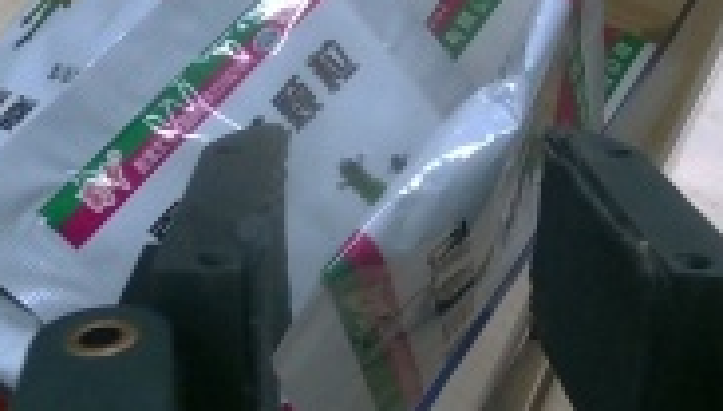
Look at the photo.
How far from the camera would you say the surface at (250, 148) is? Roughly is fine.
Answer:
Maybe 9 cm.
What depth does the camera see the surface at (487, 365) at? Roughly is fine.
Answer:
Depth: 15 cm.
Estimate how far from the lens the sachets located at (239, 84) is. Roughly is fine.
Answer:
Around 12 cm.
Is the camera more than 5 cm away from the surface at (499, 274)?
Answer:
Yes
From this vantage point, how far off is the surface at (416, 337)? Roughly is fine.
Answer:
I'd say 11 cm.
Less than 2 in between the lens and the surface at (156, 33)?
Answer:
No
